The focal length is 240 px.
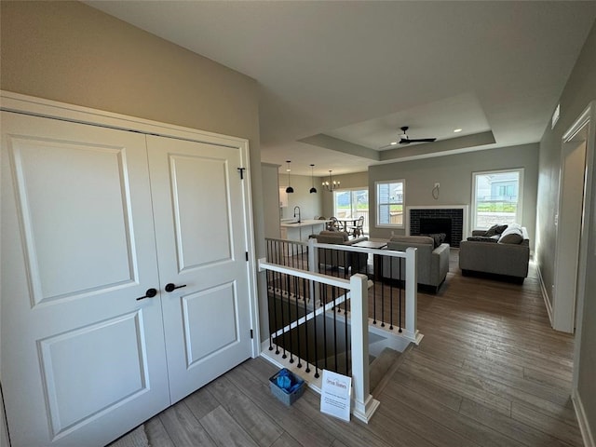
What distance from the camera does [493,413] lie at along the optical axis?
66.9 inches

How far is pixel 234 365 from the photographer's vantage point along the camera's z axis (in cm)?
225

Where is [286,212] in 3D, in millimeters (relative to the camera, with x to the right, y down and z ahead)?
(-503, -462, 10414)

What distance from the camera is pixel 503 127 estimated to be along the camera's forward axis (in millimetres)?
4199

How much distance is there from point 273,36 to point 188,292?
6.76ft

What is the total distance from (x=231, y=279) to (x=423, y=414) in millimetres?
1790

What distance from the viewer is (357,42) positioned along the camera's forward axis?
1.87 m

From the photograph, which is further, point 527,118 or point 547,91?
point 527,118

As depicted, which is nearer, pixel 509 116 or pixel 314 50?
pixel 314 50

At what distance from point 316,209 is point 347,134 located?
20.8ft

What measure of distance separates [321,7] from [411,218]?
24.0 ft

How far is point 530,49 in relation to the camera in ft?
6.59

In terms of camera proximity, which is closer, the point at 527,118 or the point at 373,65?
the point at 373,65

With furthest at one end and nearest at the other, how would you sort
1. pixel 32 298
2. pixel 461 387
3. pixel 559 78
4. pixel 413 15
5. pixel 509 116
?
pixel 509 116 → pixel 559 78 → pixel 461 387 → pixel 413 15 → pixel 32 298

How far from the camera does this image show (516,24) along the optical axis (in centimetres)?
172

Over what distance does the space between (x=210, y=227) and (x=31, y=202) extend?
40.9 inches

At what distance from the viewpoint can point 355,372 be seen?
68.9 inches

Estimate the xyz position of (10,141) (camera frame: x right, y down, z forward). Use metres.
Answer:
(-1.46, -0.42, 1.23)

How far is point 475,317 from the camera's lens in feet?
10.1

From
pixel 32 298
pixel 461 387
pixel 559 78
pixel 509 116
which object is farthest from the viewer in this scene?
pixel 509 116

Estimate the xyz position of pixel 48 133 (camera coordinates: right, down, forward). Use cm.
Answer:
(-137, -50, 133)

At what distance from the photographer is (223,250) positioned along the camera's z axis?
214 cm

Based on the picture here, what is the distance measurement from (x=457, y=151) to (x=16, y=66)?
7.77 metres
